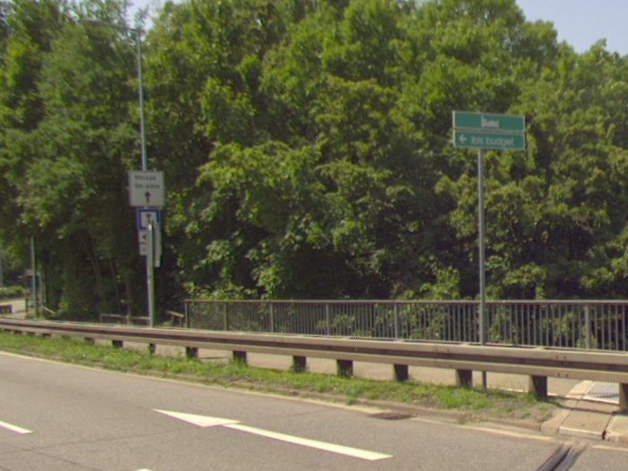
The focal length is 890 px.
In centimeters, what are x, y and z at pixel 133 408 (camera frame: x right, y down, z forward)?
(-236, 228, 1269)

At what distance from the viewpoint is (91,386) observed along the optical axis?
16019 mm

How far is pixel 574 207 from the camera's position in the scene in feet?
60.6

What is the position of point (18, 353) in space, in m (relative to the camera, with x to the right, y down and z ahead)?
(-7.65, 3.09, 25.74)

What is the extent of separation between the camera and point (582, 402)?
9.87 m

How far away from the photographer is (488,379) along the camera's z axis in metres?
12.3

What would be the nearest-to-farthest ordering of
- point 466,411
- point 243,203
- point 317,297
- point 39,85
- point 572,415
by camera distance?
point 572,415
point 466,411
point 317,297
point 243,203
point 39,85

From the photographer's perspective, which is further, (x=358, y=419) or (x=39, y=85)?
(x=39, y=85)

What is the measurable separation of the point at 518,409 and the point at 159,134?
67.2ft

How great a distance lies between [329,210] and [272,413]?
31.1ft

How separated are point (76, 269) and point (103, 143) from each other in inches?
334

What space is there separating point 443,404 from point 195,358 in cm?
831

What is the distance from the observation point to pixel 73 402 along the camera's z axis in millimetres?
13595

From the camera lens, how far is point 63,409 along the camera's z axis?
42.3ft

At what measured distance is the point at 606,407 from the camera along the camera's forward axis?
935 centimetres

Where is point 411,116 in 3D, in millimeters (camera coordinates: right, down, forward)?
(2573, -3028, 23401)

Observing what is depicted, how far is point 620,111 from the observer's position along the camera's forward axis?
178 ft

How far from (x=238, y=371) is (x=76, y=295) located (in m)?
26.1

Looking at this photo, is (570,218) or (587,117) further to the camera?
(587,117)

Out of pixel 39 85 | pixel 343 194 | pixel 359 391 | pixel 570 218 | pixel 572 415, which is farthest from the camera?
pixel 39 85

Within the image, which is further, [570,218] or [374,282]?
[374,282]

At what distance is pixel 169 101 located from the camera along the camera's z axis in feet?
91.4

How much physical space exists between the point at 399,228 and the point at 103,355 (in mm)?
7296
